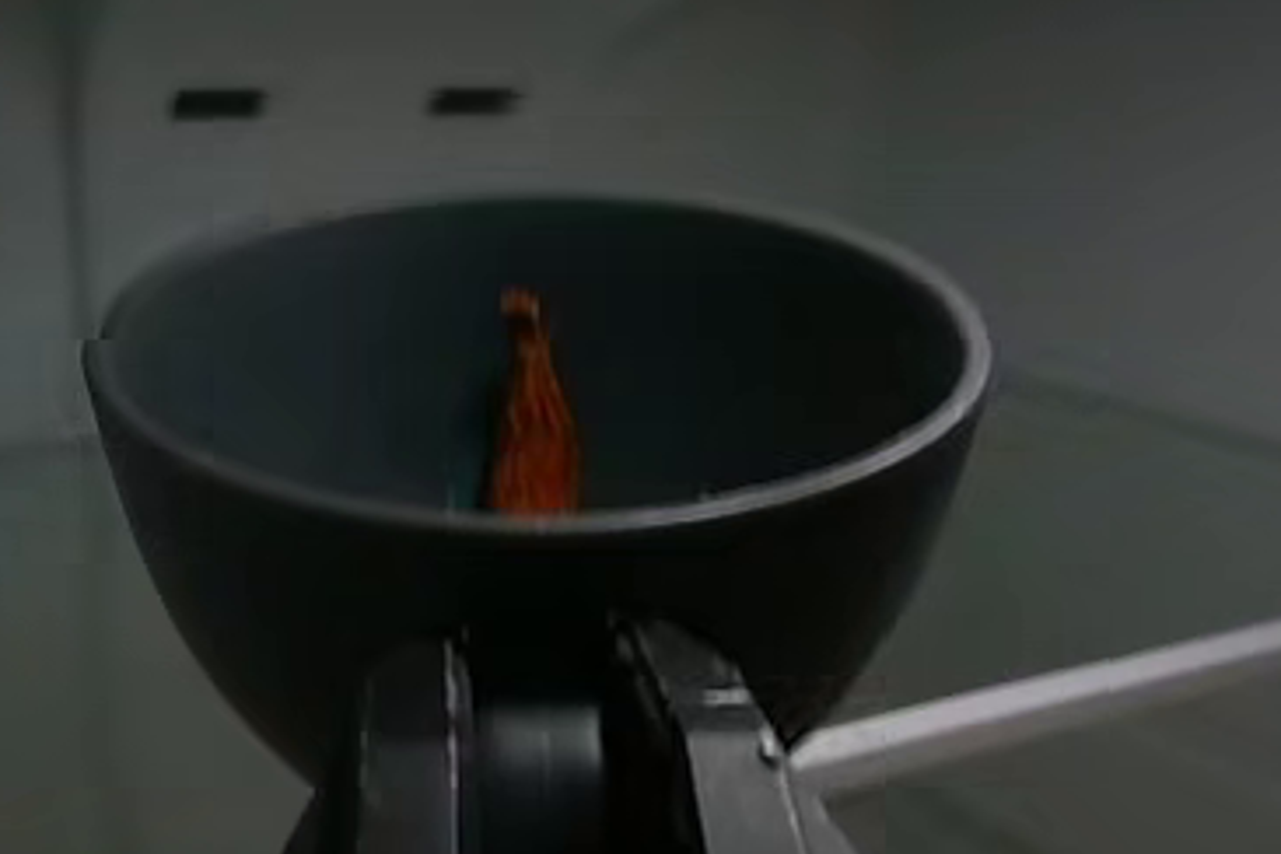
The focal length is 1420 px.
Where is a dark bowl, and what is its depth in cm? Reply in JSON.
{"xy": [278, 323], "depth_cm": 18.2}
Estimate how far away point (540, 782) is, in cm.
9.3
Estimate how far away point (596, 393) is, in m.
0.19
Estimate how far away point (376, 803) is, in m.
0.08
